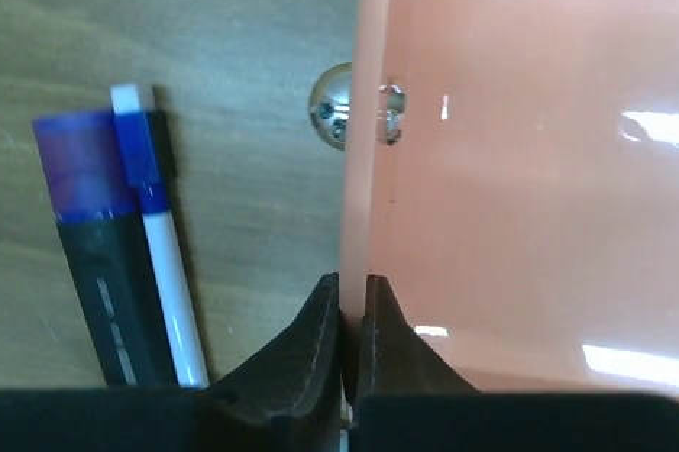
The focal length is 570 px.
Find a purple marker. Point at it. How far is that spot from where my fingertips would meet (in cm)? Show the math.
Where the fingertips would meet: at (355, 290), depth ≈ 14.9 cm
Purple marker: at (100, 225), depth ≈ 17.9 cm
Ahead = object depth - fingertip depth = 17.9 - 14.9 = 3.0 cm
Right of the fingertips ≈ -8.2 cm
Down from the fingertips ≈ -1.6 cm
Straight-line distance = √(ahead² + right² + down²) = √(3.0² + (-8.2)² + (-1.6)²) = 8.9 cm
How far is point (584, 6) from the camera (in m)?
0.164
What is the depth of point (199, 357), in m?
0.196
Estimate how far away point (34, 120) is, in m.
0.176
